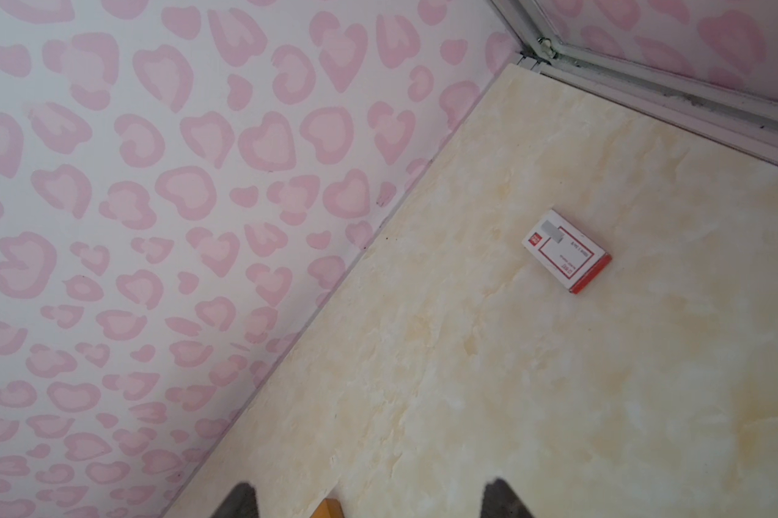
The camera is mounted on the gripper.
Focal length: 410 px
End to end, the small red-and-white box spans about 3 in.
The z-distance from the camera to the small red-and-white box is 14 in.
